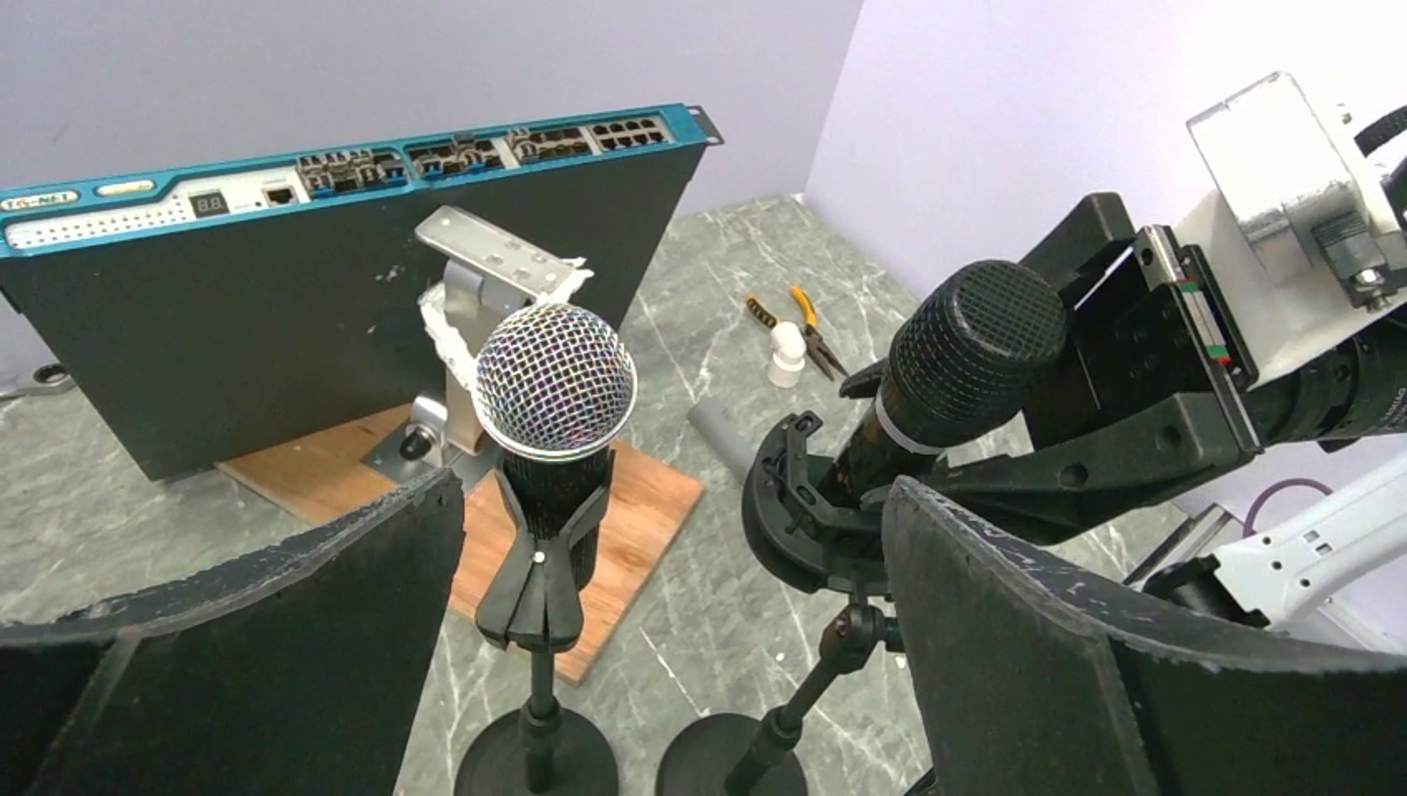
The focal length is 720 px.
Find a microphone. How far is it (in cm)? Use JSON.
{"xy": [979, 340], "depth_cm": 20.2}
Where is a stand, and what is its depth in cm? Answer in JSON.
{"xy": [540, 753], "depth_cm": 40.5}
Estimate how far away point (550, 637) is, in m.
0.256
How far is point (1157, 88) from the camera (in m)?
0.717
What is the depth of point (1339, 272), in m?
0.171
